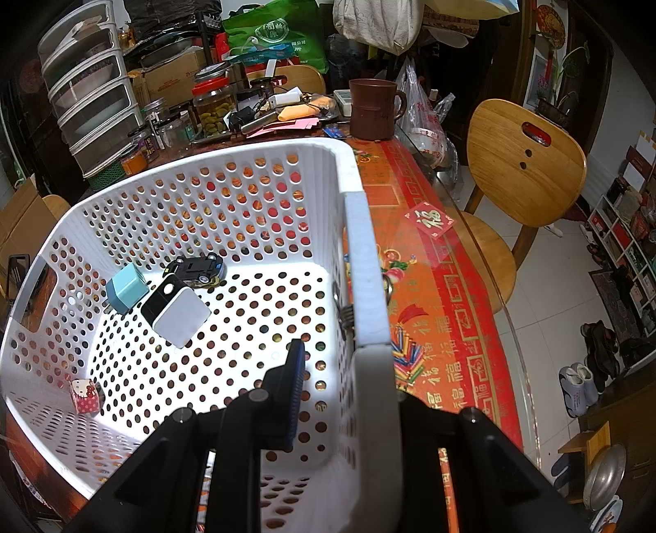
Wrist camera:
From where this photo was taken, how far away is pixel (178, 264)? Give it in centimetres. The depth is 22.1 centimetres.
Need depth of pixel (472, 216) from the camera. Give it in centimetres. Roughly 79.5 centimetres from the viewpoint.
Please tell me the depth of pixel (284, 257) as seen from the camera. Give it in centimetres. Maybe 23.2 centimetres.
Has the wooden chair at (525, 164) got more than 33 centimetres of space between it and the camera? yes
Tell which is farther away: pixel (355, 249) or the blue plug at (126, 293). It would be the blue plug at (126, 293).
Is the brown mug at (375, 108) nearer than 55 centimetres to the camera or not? yes
